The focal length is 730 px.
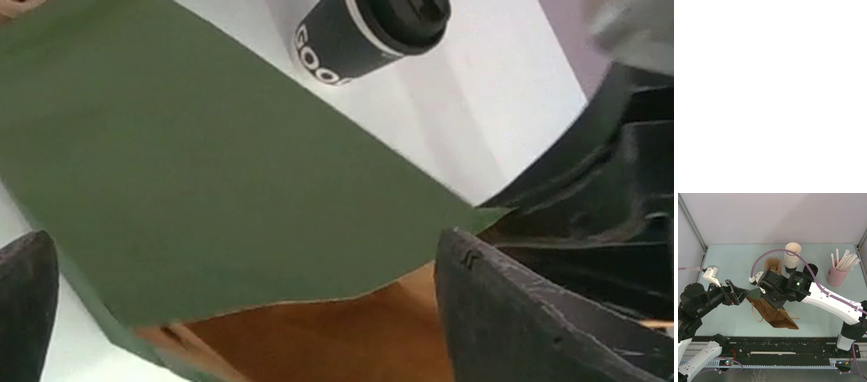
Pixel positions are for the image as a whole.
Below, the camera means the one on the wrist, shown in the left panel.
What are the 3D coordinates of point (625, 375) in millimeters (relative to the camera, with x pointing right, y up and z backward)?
(29, -19, -79)

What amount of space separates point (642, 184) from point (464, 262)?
0.059 meters

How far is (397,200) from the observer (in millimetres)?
222

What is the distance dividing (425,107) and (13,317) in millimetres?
599

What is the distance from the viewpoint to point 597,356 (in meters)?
0.086

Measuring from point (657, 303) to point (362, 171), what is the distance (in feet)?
0.318

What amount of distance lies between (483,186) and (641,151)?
1.783ft

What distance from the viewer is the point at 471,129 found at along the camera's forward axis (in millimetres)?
724

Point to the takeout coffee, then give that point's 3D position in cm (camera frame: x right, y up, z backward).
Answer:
[370,14], at (2.3, 12.7, -52.0)

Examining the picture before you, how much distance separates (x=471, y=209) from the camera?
0.719 feet

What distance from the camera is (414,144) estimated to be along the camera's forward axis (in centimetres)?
66.9

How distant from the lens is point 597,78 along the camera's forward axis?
0.910 metres

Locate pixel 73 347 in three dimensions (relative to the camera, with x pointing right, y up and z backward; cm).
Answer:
(-16.5, -9.8, -44.1)

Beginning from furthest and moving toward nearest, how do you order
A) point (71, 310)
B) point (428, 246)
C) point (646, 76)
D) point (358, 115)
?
1. point (358, 115)
2. point (71, 310)
3. point (428, 246)
4. point (646, 76)

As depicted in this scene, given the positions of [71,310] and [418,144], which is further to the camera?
[418,144]

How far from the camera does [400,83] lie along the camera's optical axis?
0.680 m

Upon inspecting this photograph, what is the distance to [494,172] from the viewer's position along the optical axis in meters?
0.724

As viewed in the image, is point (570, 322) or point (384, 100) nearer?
point (570, 322)
